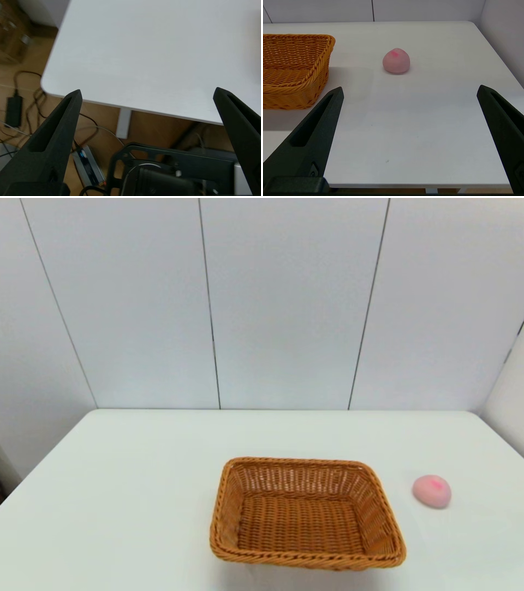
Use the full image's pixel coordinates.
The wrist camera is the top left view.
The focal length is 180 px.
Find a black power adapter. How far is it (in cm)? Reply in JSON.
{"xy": [13, 110], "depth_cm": 91.9}
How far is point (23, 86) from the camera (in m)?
0.96
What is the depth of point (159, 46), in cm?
40.4
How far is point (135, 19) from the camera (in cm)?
42.2
